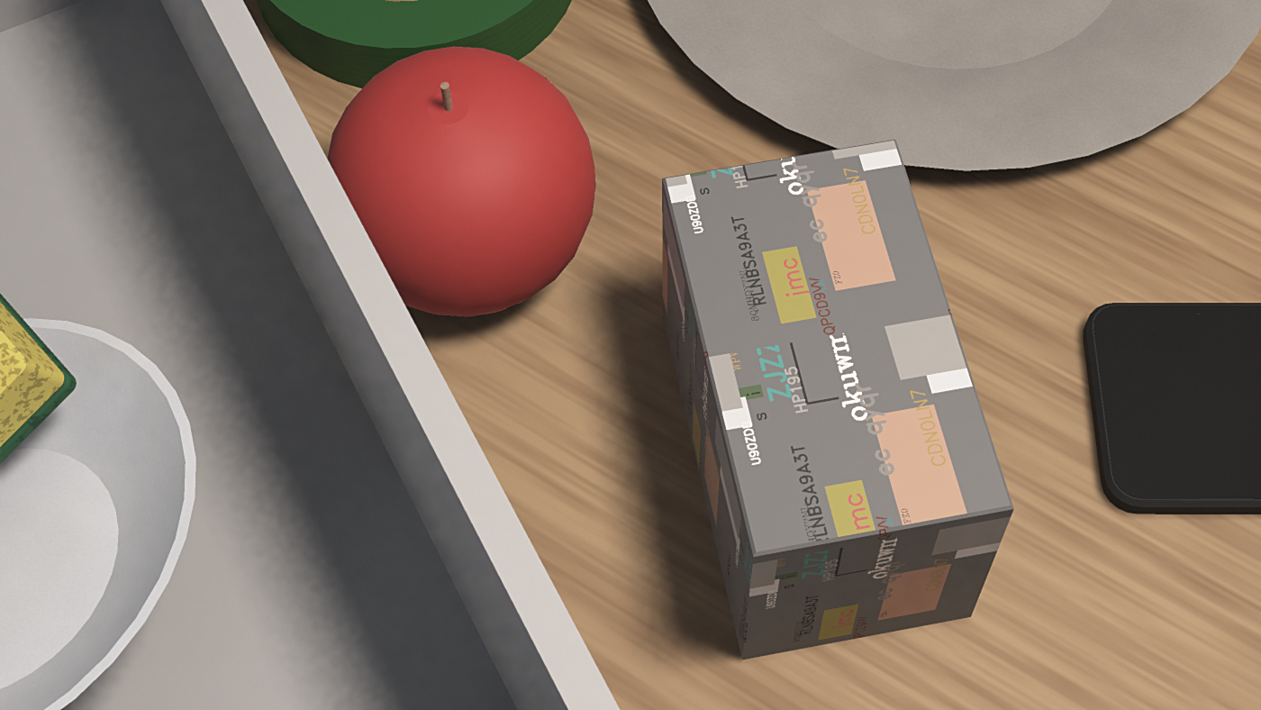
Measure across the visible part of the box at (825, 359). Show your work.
Actual span: about 13.5 cm
Edges: (779, 158), (889, 631)
Apparent span = sqrt((889 - 779)^2 + (631 - 158)^2) = 486 px
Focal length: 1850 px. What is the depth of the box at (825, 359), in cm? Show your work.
Distance from the camera = focal length * actual span / apparent span = 1850 * 13.5 / 486 = 51.4 cm
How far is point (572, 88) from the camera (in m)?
0.620
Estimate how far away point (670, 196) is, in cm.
50.8
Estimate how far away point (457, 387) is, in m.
0.566
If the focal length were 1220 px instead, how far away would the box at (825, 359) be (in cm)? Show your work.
Distance from the camera = focal length * actual span / apparent span = 1220 * 13.5 / 486 = 33.9 cm
